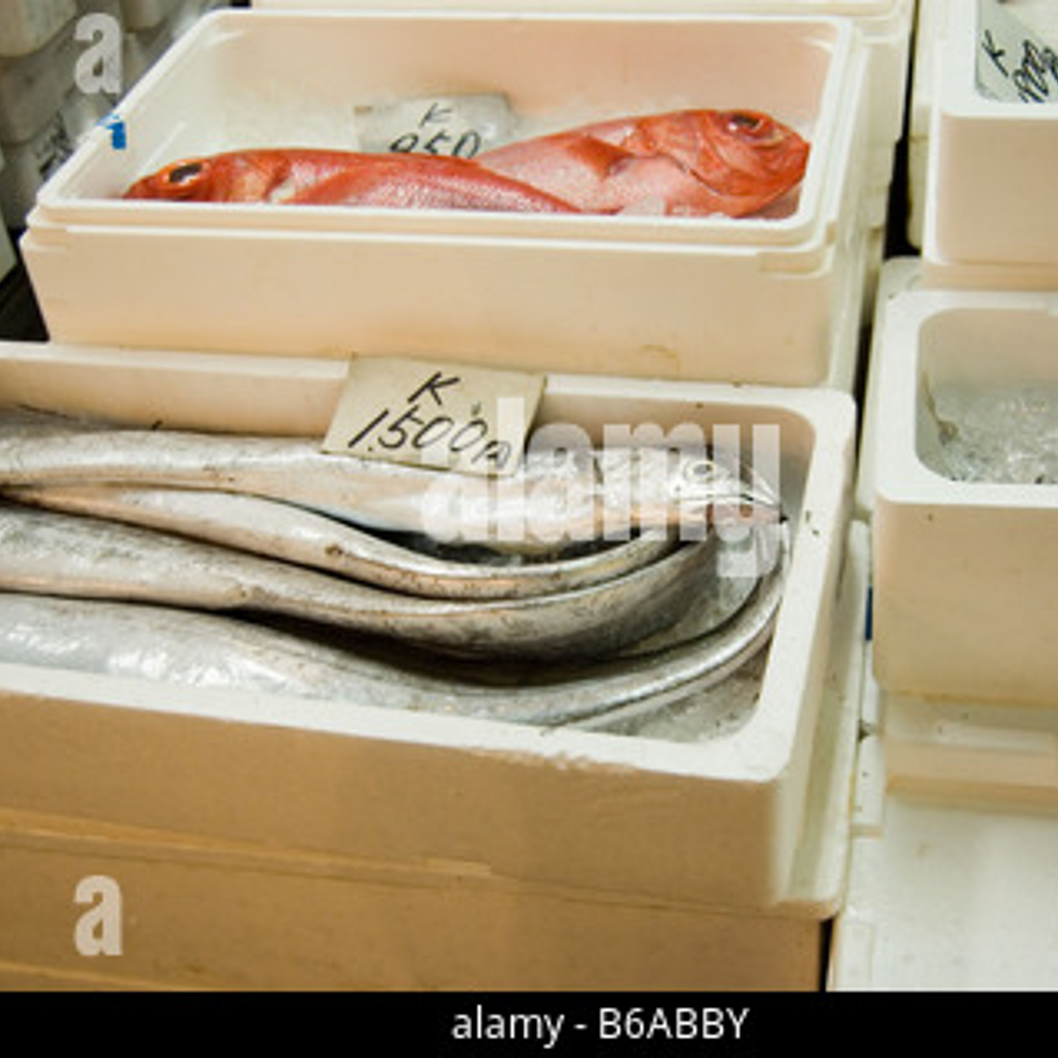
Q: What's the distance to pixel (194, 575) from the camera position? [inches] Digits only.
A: 47.8
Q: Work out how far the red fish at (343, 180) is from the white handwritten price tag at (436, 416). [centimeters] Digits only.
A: 18.9
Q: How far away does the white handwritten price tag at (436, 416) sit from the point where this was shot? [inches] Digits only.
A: 49.6
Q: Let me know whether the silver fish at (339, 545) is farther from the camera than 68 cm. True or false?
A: True
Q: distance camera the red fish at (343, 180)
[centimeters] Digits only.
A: 134.5
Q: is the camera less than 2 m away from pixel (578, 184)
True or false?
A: True
